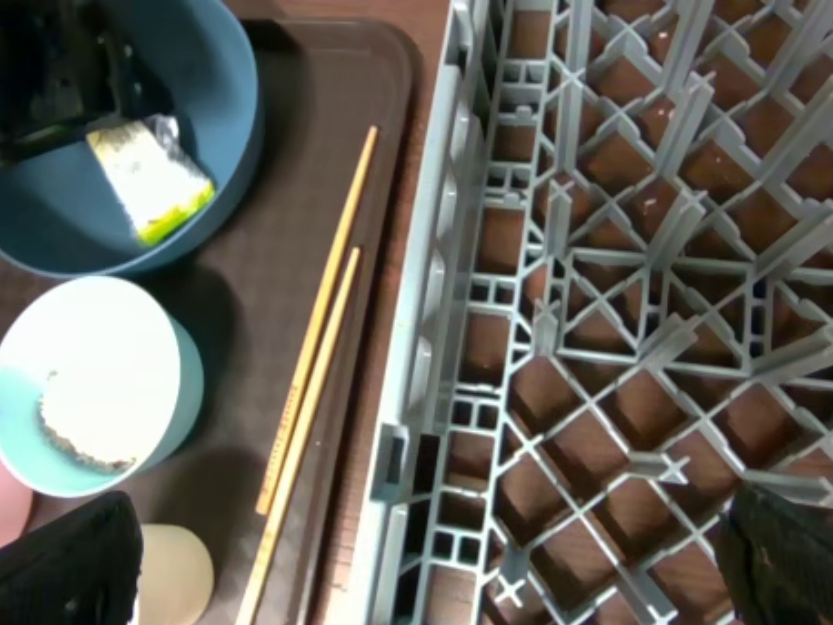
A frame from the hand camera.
the light blue bowl at (95,324) depth (centimetres): 36
the light blue bowl at (95,324) width estimate (centimetres): 12
